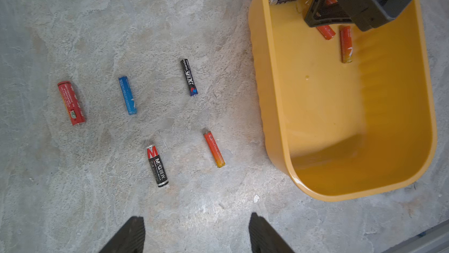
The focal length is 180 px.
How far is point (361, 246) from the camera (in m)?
0.24
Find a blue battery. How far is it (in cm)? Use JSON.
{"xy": [123, 80], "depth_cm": 20.7}
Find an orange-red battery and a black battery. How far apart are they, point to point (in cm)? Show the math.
Orange-red battery: pixel (65, 89), depth ≈ 19.9 cm
Black battery: pixel (154, 158), depth ≈ 20.6 cm
Gap in the image plane ≈ 12.0 cm
Depth gap = 20.6 - 19.9 = 0.7 cm
Straight-line distance = √(gap in the image plane² + depth gap²) = √(12.0² + 0.7²) = 12.0 cm
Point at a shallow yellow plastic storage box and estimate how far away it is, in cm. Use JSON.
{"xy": [348, 118], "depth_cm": 24.1}
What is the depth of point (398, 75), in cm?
21.4
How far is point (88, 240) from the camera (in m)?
0.21
